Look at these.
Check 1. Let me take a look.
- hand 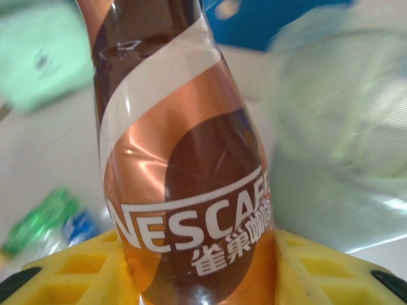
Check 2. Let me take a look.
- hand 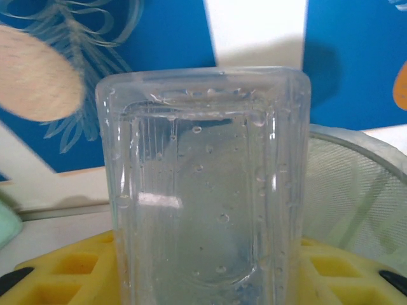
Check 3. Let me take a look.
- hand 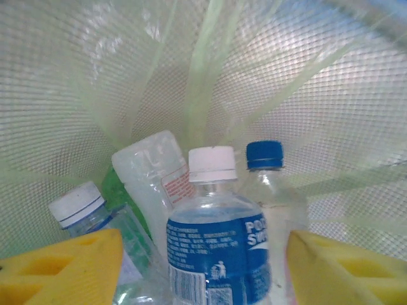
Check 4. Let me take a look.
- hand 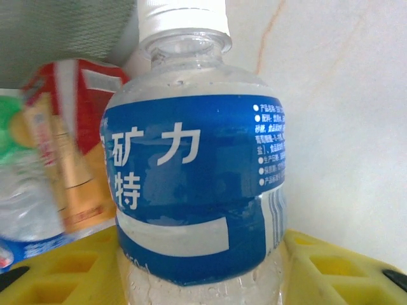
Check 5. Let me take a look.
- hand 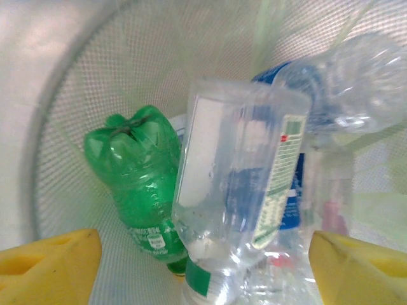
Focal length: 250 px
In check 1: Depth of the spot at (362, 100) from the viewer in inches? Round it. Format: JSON {"value_in": 16}
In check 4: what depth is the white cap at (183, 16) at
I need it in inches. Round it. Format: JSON {"value_in": 3}
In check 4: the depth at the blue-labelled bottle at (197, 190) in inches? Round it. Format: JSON {"value_in": 2}
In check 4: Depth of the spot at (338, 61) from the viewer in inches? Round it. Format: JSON {"value_in": 4}
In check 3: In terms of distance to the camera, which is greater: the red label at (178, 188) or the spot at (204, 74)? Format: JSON {"value": "red label at (178, 188)"}
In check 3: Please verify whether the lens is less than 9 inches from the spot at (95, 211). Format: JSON {"value": true}
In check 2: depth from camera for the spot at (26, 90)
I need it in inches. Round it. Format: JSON {"value_in": 16}
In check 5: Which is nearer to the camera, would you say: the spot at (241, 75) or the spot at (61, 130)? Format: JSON {"value": "spot at (61, 130)"}
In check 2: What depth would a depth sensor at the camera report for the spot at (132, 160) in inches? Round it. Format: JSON {"value_in": 3}
